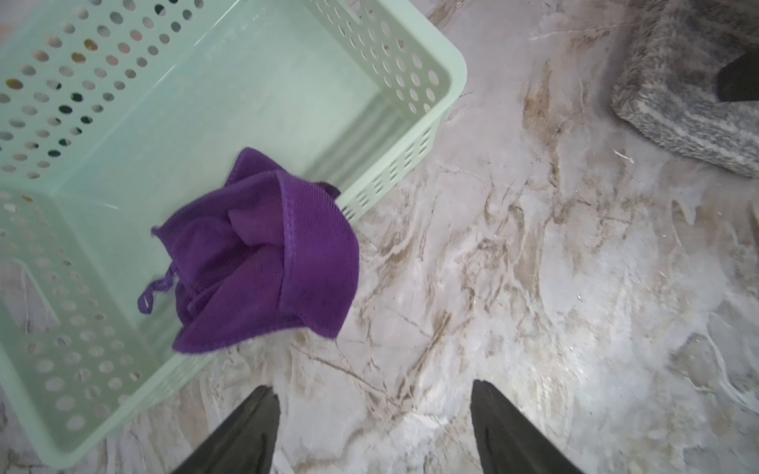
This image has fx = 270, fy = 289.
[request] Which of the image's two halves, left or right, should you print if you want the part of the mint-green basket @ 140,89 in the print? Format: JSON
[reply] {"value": "left"}
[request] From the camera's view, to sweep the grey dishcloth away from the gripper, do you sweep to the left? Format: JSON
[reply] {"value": "no"}
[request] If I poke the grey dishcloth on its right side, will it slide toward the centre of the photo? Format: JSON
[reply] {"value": "yes"}
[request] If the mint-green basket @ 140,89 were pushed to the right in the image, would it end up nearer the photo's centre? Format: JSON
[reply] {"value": "yes"}
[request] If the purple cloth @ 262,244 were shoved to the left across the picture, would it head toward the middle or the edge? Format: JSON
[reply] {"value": "the edge"}
